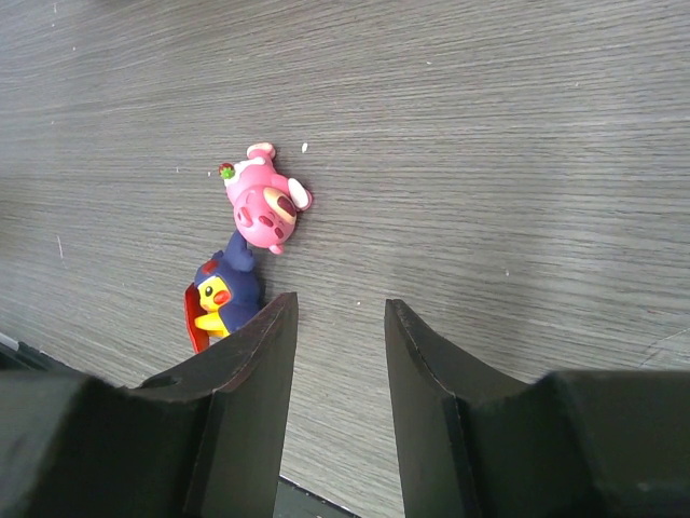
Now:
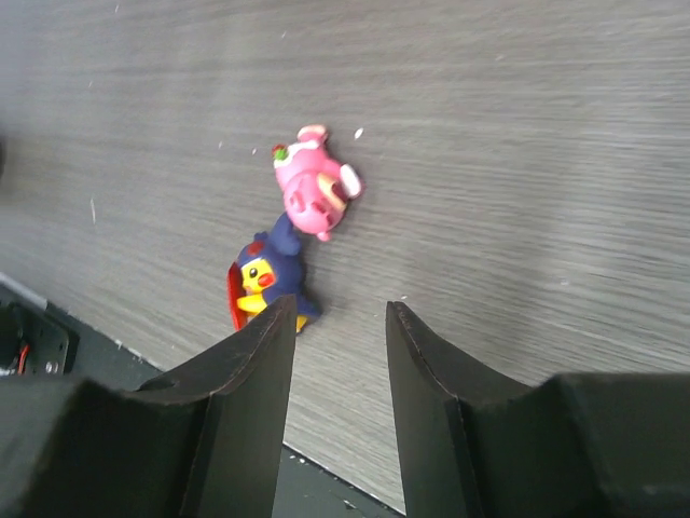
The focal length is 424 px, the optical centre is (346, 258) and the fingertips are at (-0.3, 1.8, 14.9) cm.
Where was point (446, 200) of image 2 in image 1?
[391, 204]
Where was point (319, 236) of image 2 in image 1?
[272, 250]
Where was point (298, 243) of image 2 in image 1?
[252, 258]
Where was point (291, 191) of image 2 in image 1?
[238, 207]
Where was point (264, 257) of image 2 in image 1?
[218, 275]
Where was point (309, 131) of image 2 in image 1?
[257, 148]
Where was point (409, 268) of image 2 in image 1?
[362, 273]
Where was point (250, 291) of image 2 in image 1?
[207, 310]
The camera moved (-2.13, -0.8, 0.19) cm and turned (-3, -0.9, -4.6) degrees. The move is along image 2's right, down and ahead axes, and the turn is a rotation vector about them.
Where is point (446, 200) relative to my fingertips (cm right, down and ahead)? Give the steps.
In image 1: (391, 204)
Lens distortion: small
Without the rotation = (391, 204) rotated by (3, 0.9, 4.6) degrees = (403, 185)
Disparity in x = 403 - 446 = -43 px
Pixels from centre = 403 - 346 = 57 px
Depth = (focal length * move right - pixels from centre * move ahead) / disparity = (424 * (-2.13) - 57 * 0.19) / (-43) = (-903.12 - 10.83) / (-43) = -913.95 / (-43) = 21.3 cm
Right of the camera = (x - centre x) * depth / focal length = (446 - 346) * 21.3 / 424 = 5.0 cm
Down from the camera = (y - centre y) * depth / focal length = (200 - 258) * 21.3 / 424 = -2.9 cm
Offset = (right, down, depth) - fingertips = (5.0, -2.9, 21.3) - (-0.3, 1.8, 14.9) = (5.3, -4.7, 6.4) cm
Between the fingers? no
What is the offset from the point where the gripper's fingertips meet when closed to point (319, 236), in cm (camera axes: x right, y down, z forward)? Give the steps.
In image 1: (272, 250)
Lens distortion: small
Without the rotation = (272, 250) rotated by (3, 0.9, 4.6) degrees = (280, 222)
Disparity in x = 280 - 319 = -39 px
Pixels from centre = 280 - 346 = -66 px
Depth = (focal length * move right - pixels from centre * move ahead) / disparity = (424 * (-2.13) - (-66) * 0.19) / (-39) = (-903.12 - (-12.54)) / (-39) = -890.58 / (-39) = 22.8 cm
Right of the camera = (x - centre x) * depth / focal length = (319 - 346) * 22.8 / 424 = -1.5 cm
Down from the camera = (y - centre y) * depth / focal length = (236 - 258) * 22.8 / 424 = -1.2 cm
Offset = (right, down, depth) - fingertips = (-1.5, -1.2, 22.8) - (-0.3, 1.8, 14.9) = (-1.2, -3.0, 7.9) cm
Between the fingers? no
